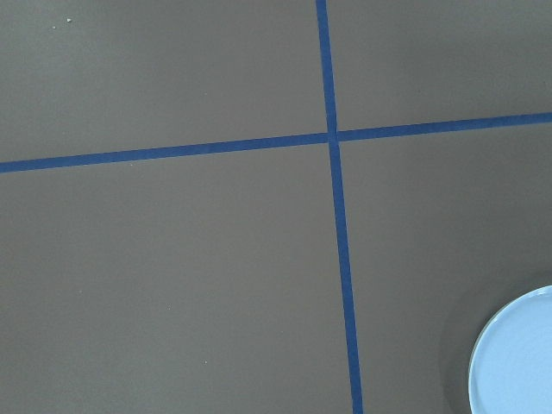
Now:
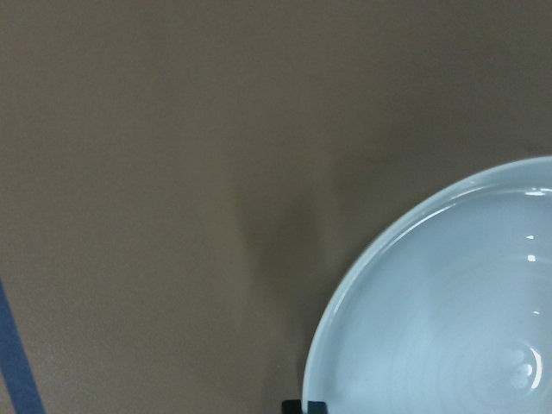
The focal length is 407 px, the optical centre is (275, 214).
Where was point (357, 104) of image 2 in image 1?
[489, 260]
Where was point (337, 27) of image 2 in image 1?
[482, 231]
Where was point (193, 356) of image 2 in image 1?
[415, 357]
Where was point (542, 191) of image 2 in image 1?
out of view
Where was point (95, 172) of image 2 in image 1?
[387, 278]
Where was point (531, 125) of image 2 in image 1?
out of view
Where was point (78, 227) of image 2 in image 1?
[377, 297]
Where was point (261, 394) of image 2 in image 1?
[442, 379]
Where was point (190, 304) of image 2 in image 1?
[416, 334]
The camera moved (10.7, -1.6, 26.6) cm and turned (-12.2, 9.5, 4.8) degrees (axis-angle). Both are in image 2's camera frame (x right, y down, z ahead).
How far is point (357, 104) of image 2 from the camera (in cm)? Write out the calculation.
Same point in image 1: (489, 260)
Lens distortion: small
Corrected for the turn = (489, 260) rotated by (12.2, -9.5, -4.8) degrees = (409, 159)
Disparity in y = 159 - 104 = 55 px
Pixels from centre = 159 - 214 = -55 px
Depth = (focal length * move down - pixels from centre * move ahead) / disparity = (407 * (-1.6) - (-55) * 26.6) / 55 = (-651.2 - (-1463)) / 55 = 811.8 / 55 = 14.8 cm
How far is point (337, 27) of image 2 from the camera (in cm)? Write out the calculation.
Same point in image 1: (482, 231)
Lens distortion: small
Corrected for the turn = (482, 231) rotated by (12.2, -9.5, -4.8) degrees = (403, 131)
Disparity in y = 131 - 27 = 104 px
Pixels from centre = 131 - 214 = -83 px
Depth = (focal length * move down - pixels from centre * move ahead) / disparity = (407 * (-1.6) - (-83) * 26.6) / 104 = (-651.2 - (-2207.8)) / 104 = 1556.6 / 104 = 15.0 cm
